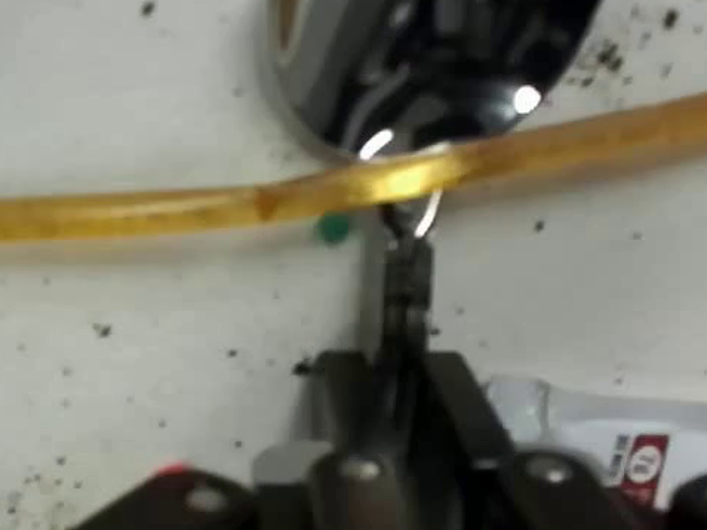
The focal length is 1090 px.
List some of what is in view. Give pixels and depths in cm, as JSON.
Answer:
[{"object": "thin amber stick", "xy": [123, 215], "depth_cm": 14.6}]

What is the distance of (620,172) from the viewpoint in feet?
0.565

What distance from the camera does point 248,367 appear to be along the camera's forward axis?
0.166 metres

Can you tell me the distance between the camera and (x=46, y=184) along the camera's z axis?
0.466 feet

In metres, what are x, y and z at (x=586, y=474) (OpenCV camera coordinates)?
(0.027, 0.025, 0.132)

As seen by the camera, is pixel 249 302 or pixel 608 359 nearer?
pixel 249 302

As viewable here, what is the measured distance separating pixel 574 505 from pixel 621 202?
6.4 centimetres

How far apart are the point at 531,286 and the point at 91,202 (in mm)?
71

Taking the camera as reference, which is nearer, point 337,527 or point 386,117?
point 337,527

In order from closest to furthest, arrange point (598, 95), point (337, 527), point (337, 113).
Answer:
point (337, 527) < point (337, 113) < point (598, 95)

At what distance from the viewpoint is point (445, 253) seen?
6.62 inches

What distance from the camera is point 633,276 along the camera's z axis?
0.182 metres

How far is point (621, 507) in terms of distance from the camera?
12.6cm

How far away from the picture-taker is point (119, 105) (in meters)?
0.141

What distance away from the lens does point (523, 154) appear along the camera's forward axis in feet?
0.516

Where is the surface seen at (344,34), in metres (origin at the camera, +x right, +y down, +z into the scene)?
(-0.001, -0.029, 0.138)

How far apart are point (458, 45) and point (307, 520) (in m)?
0.062

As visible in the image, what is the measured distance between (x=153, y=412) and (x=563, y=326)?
0.068 meters
